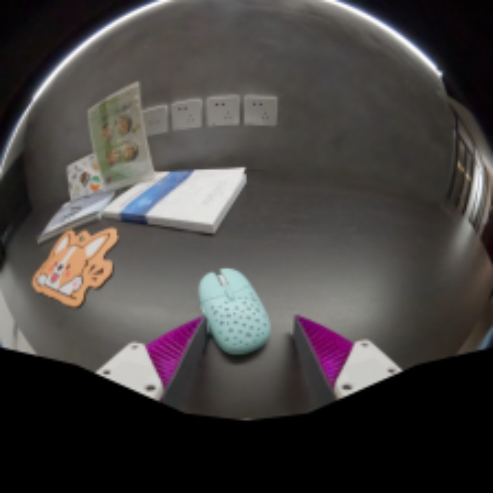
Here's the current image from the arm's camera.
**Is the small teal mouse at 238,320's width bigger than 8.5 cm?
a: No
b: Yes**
a: No

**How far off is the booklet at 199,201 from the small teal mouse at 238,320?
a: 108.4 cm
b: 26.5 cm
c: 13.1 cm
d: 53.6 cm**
b: 26.5 cm

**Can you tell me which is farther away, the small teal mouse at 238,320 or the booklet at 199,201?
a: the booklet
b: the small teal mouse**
a: the booklet

